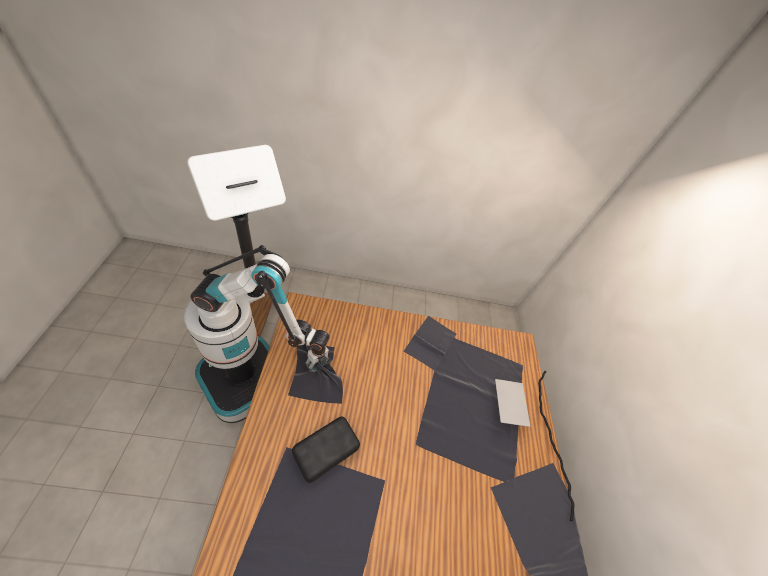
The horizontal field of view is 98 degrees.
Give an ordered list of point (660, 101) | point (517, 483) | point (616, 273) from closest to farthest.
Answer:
point (517, 483), point (660, 101), point (616, 273)

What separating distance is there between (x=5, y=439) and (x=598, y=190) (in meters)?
3.818

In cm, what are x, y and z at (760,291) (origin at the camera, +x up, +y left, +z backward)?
(-1.3, -143.8, -128.1)

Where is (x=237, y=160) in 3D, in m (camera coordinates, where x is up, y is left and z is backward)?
(0.412, 0.473, -1.083)

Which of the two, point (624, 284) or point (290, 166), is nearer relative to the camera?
point (624, 284)

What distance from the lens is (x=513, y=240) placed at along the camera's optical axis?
253.8cm

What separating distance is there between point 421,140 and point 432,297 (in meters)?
1.453

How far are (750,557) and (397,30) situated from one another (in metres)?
2.521

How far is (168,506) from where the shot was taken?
1834 millimetres

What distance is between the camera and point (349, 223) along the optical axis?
8.355 feet

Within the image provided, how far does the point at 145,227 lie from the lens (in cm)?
276.8

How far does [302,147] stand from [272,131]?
19.2cm

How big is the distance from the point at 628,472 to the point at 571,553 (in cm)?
58.3

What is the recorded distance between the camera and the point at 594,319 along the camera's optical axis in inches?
83.75

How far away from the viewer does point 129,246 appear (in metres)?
2.830

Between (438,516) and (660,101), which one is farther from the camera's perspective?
(660,101)

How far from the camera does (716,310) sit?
1424 mm

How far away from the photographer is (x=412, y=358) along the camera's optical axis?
5.949ft

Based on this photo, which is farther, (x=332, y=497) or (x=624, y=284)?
(x=624, y=284)

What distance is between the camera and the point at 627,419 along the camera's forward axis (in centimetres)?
176.1

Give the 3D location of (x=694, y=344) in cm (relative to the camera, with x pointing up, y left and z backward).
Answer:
(-25.1, -137.9, -148.9)

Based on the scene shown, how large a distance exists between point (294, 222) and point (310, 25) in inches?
50.39

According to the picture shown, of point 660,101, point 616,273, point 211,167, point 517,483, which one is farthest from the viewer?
point 616,273
